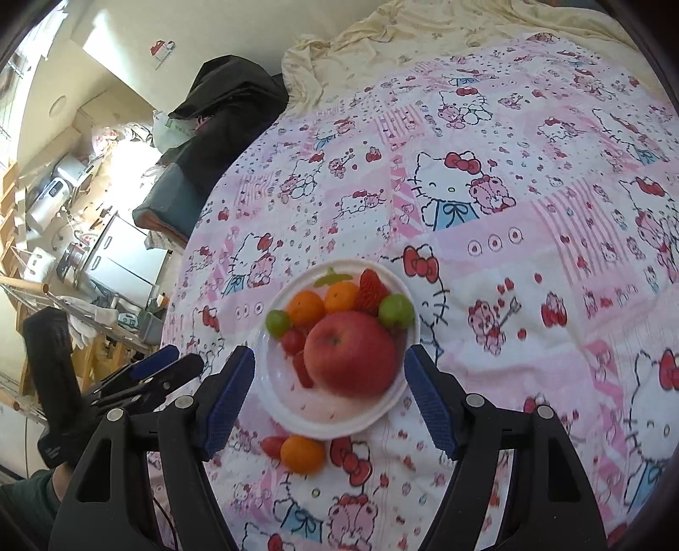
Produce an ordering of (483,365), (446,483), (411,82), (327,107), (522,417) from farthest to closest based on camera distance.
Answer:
(327,107), (411,82), (483,365), (446,483), (522,417)

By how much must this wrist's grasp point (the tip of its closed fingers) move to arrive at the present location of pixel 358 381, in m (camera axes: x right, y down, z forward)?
(0.023, 0.044, 0.070)

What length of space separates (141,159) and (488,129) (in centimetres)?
333.3

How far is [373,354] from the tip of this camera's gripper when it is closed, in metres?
0.085

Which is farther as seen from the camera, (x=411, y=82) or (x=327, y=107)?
(x=327, y=107)

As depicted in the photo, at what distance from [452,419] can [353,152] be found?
0.444m

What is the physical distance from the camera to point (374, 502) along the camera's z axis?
0.164 m

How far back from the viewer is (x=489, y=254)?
0.212 m

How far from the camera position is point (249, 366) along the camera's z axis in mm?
107

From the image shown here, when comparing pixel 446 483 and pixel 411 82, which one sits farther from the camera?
pixel 411 82

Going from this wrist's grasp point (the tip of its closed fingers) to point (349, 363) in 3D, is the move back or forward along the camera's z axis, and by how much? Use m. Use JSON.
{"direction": "forward", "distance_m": 0.068}

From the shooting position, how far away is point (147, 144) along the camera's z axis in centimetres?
224.3

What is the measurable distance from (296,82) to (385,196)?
1.014 metres

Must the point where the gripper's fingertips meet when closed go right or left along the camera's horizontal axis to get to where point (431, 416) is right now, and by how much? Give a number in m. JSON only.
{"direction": "right", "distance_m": 0.035}

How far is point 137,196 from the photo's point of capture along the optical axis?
2202mm

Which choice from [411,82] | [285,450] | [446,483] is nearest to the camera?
[446,483]

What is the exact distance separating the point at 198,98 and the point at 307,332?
121.4 centimetres

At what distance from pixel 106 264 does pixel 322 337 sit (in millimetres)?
2636

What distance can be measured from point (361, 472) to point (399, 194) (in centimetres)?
31.0

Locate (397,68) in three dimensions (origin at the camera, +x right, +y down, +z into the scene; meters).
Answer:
(0.207, -0.638, 0.569)

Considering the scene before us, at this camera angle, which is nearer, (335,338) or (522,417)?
(522,417)

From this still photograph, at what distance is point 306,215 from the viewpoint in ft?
1.336

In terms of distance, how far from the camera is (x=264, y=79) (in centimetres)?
89.8

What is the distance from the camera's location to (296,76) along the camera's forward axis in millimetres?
928

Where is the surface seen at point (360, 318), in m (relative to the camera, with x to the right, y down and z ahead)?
(0.027, 0.032, 0.220)

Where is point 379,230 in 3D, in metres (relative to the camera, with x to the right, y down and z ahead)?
(0.061, -0.062, 0.308)

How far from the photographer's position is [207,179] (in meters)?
0.622
